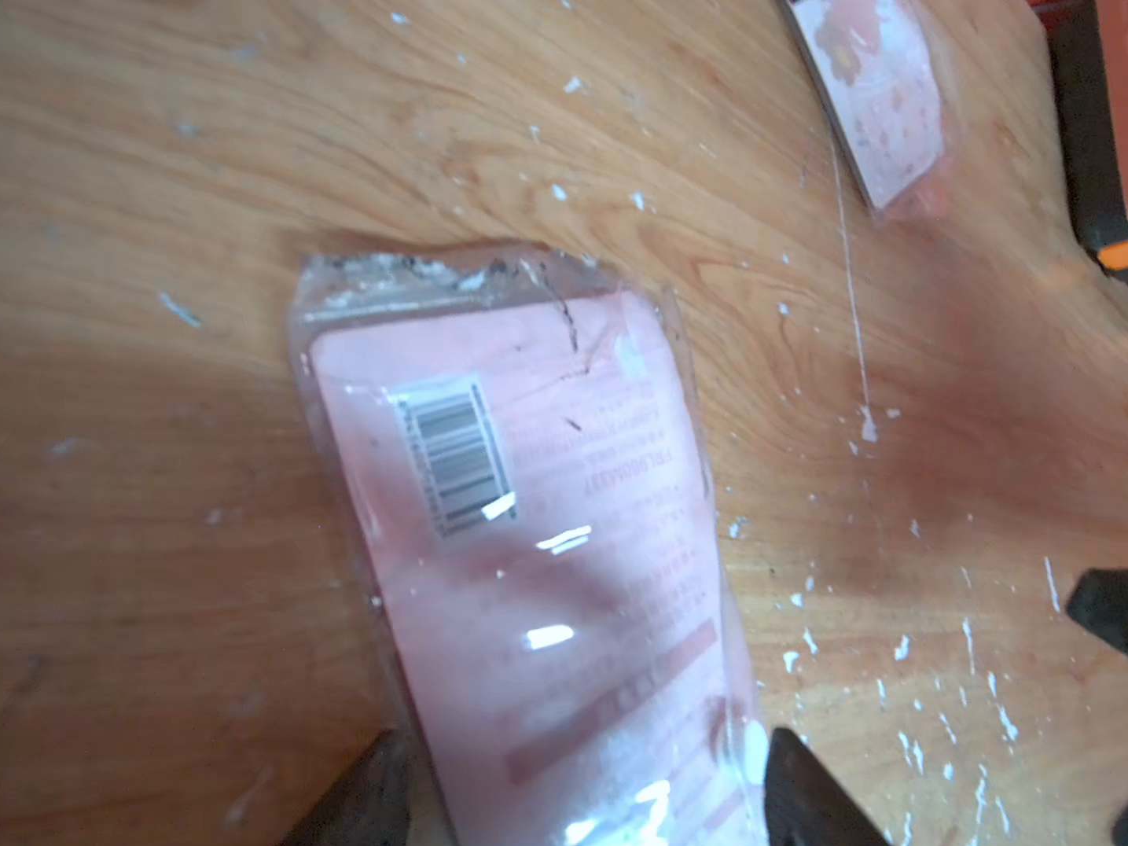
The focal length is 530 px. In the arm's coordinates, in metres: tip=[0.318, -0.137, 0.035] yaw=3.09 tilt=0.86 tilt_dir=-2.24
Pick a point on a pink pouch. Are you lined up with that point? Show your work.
Pink pouch: at (493, 381)
Spot straight below the gripper: (548, 740)
Error right in the picture: about -0.015 m
Error up in the picture: about 0.066 m
Picture right, in the arm's axes = (cos(yaw), sin(yaw)) = (cos(3.09), sin(3.09)) = (-0.999, 0.052)
Picture up, in the arm's axes = (-sin(yaw), cos(yaw)) = (-0.052, -0.999)
Move = error right * picture right + error up * picture up = -0.015 * (-0.999, 0.052) + 0.066 * (-0.052, -0.999) = (0.012, -0.067) m
New position = tip + move = (0.318, -0.137) + (0.012, -0.067) = (0.330, -0.204) m
Distance to move = sqrt(0.012^2 + (-0.067)^2) = 0.068 m
Lined up (within 0.02 m)? 0.068 >= 0.02, so no
